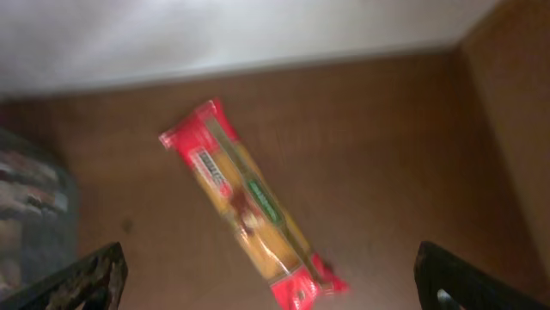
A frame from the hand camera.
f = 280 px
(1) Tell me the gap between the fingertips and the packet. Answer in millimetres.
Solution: 272
